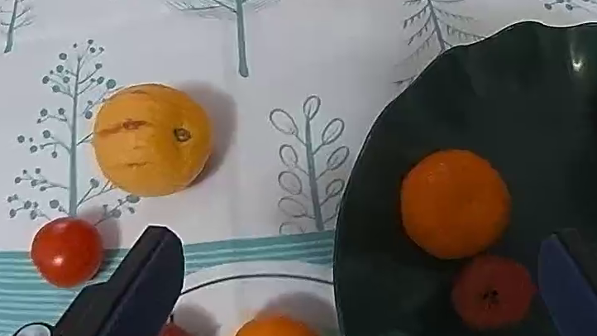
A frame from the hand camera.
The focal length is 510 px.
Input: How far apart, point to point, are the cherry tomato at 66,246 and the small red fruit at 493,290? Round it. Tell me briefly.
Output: That's roughly 7 inches.
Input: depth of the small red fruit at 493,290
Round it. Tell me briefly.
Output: 7 inches, roughly.
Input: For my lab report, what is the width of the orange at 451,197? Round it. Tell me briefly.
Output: It's about 2 inches across.
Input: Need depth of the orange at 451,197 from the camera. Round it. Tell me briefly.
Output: The orange at 451,197 sits about 8 inches away.
